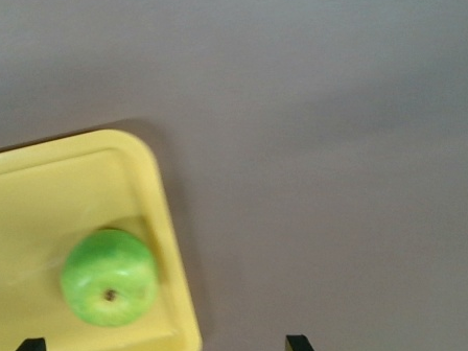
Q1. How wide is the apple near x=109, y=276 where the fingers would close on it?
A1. 78 mm

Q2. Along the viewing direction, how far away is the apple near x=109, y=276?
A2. The depth is 322 mm.

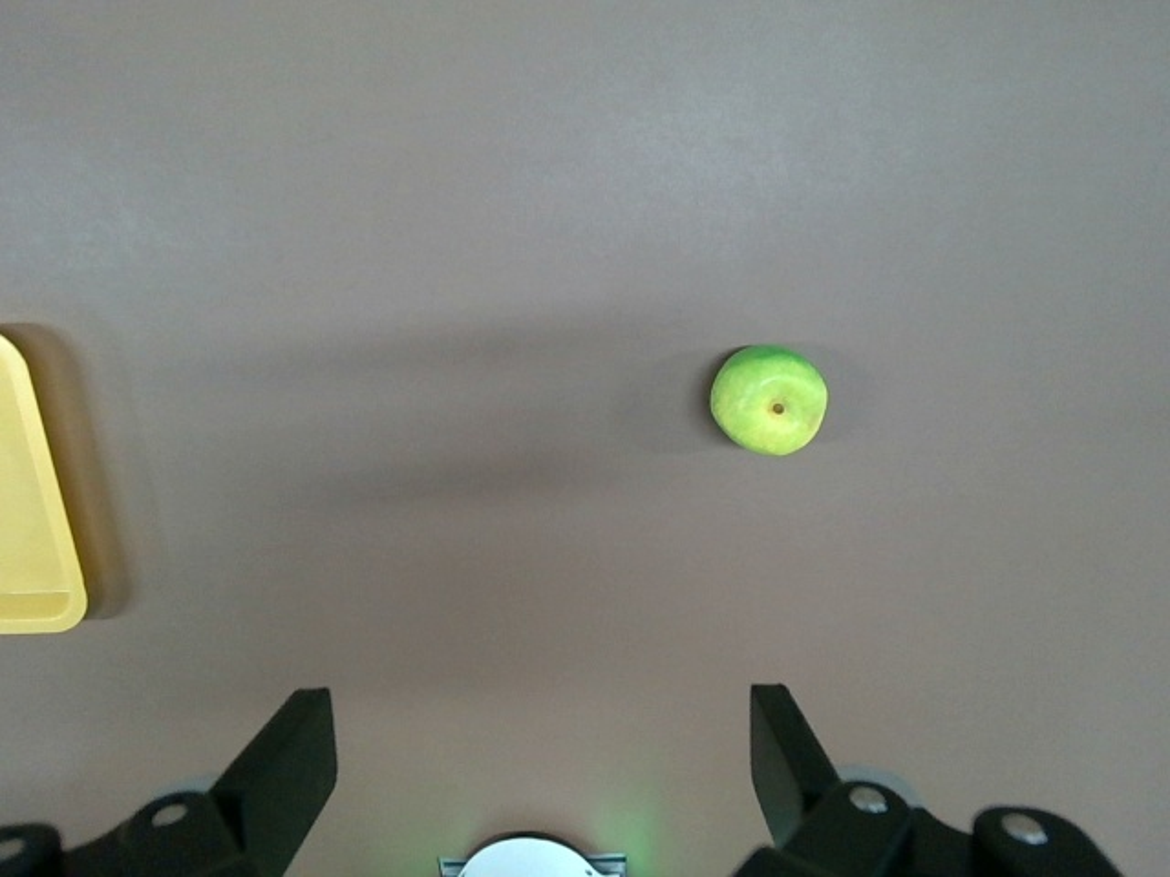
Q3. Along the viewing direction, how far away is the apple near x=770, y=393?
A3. The depth is 496 mm.

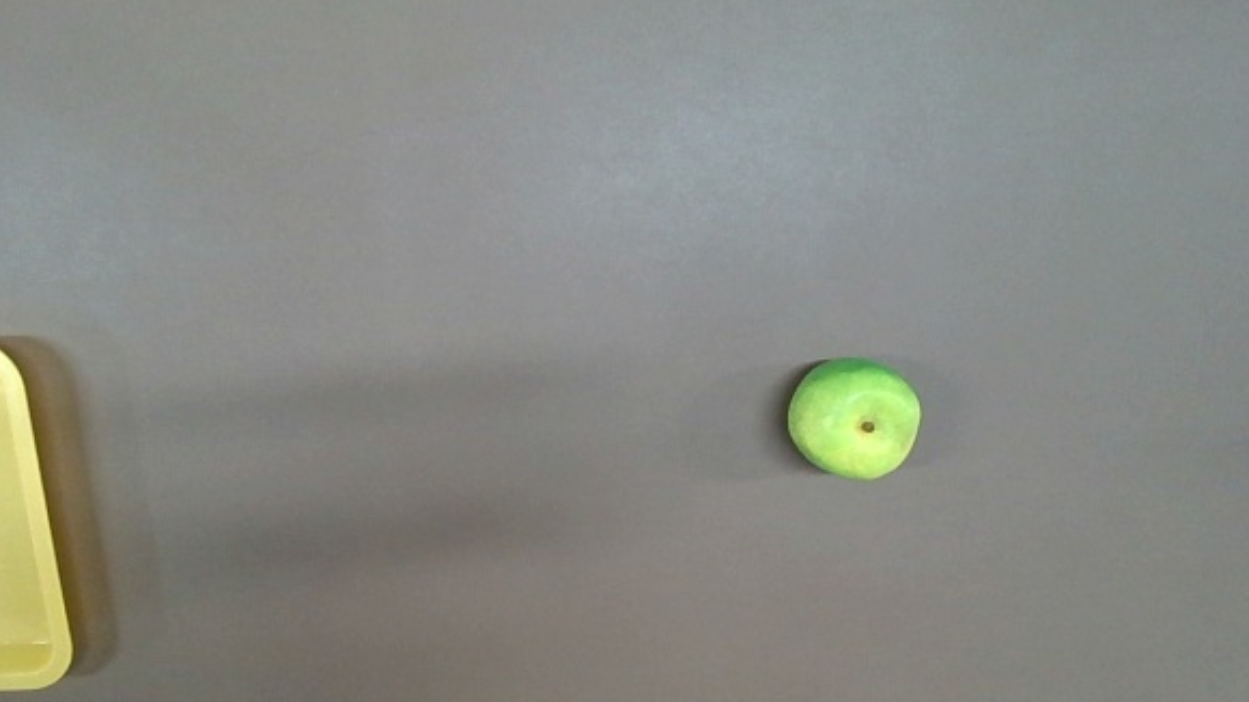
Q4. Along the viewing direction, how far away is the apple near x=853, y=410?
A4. The depth is 529 mm.

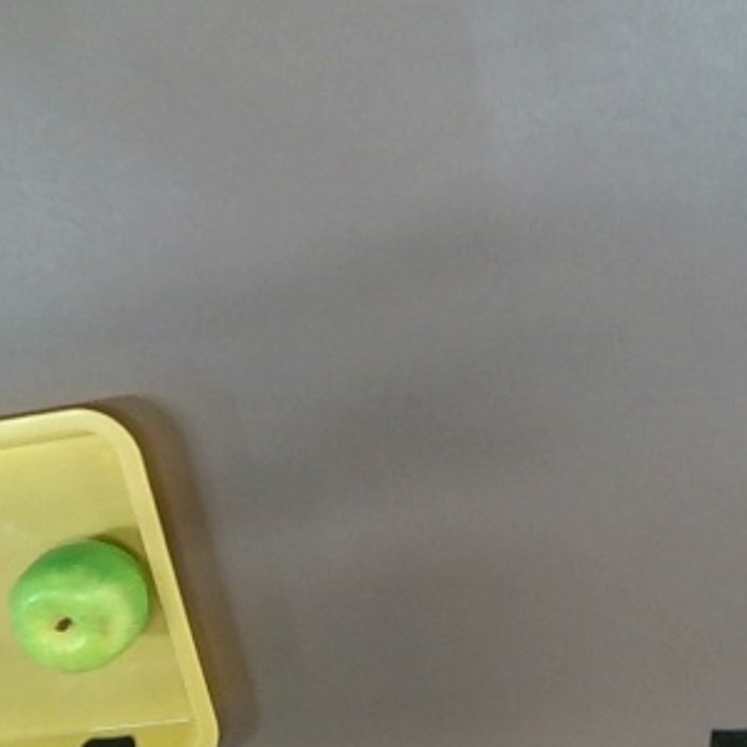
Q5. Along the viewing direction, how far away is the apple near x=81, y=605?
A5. The depth is 586 mm.

